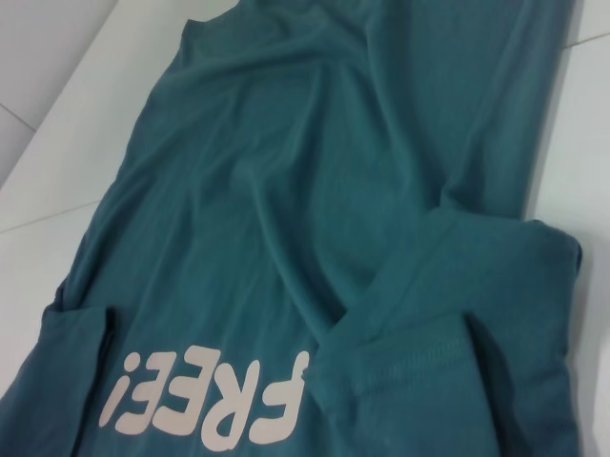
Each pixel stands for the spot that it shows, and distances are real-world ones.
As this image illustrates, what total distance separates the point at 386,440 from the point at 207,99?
41.9cm

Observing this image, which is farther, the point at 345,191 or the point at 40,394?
the point at 40,394

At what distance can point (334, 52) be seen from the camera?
47.9 centimetres

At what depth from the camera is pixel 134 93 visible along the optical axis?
2.382ft

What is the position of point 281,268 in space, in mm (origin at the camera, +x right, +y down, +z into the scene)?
(-17, 22, 345)

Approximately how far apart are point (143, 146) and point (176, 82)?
90mm

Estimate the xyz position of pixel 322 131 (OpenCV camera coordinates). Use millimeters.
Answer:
(9, -73, 423)

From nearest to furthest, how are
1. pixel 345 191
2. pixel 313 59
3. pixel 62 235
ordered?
pixel 345 191 → pixel 313 59 → pixel 62 235

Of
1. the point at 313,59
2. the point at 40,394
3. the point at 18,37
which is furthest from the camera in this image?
the point at 18,37

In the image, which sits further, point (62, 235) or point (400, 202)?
point (62, 235)

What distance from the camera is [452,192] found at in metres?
0.305

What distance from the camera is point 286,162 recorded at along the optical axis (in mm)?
417

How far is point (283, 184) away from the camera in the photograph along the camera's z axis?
0.402 metres

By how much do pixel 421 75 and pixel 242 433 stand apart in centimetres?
25.4

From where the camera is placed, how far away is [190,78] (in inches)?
24.37

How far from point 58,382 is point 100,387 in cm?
4.3

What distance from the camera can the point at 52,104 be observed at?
940 mm

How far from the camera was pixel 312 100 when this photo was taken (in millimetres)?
453

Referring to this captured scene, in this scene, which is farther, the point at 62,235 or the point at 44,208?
the point at 44,208

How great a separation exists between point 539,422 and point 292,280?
0.157m

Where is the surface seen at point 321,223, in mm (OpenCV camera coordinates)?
(7, -5, 360)

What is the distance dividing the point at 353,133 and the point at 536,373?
0.219 meters

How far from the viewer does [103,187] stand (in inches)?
24.18
